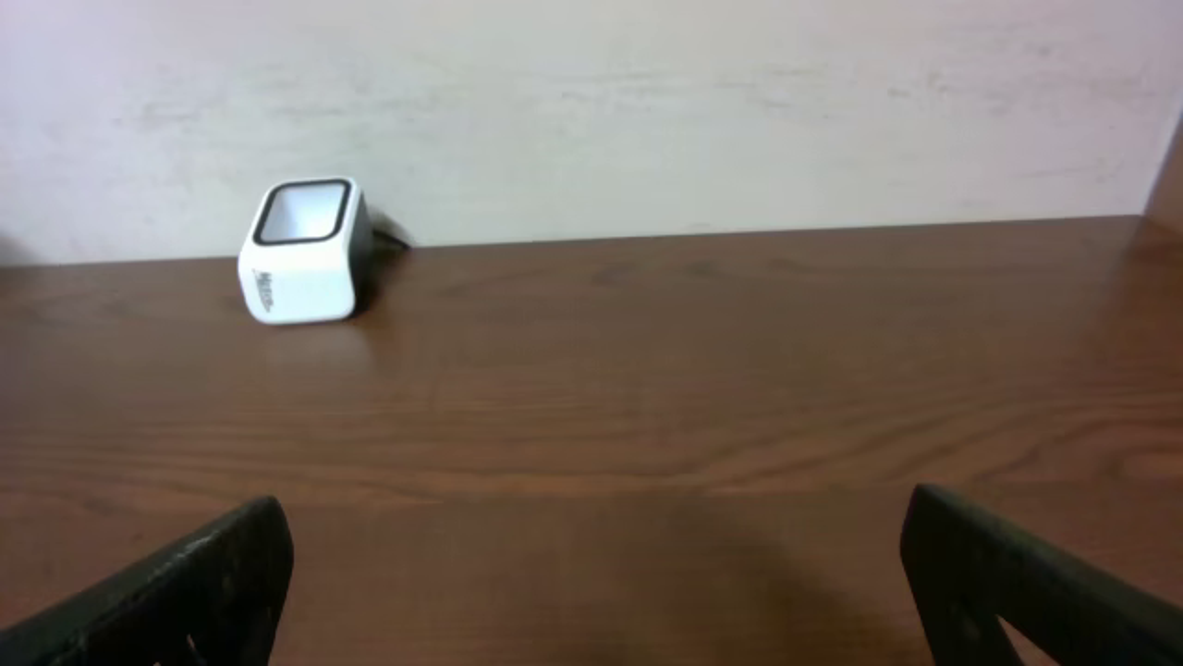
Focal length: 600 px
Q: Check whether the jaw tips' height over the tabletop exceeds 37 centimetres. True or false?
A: false
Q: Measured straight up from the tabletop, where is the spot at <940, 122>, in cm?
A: 10.0 centimetres
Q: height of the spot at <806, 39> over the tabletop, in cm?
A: 17.8 centimetres
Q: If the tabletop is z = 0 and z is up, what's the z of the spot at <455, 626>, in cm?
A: 0.0 centimetres
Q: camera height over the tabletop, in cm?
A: 24.1 centimetres
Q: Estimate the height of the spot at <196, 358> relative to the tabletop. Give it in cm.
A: 0.0 centimetres
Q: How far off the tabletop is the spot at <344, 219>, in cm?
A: 7.2 centimetres
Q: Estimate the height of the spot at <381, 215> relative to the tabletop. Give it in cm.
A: 3.8 centimetres
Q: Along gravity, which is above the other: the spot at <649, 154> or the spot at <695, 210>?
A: the spot at <649, 154>
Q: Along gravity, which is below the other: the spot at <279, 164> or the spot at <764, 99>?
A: the spot at <279, 164>
